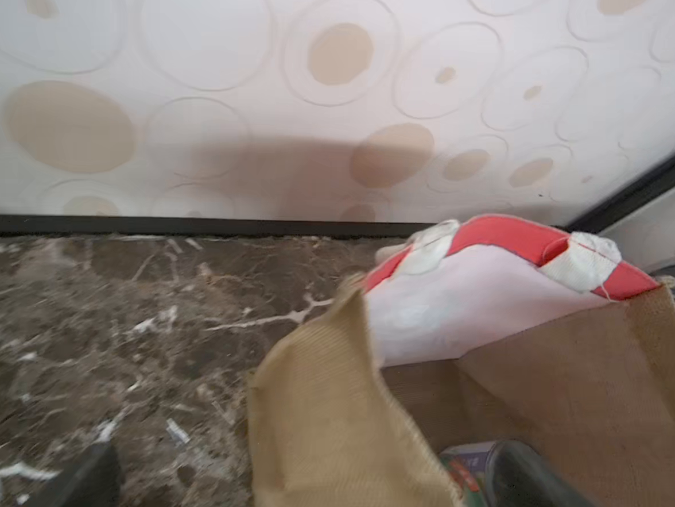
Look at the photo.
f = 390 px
the canvas bag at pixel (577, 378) distance from fingertips	12.4 inches.
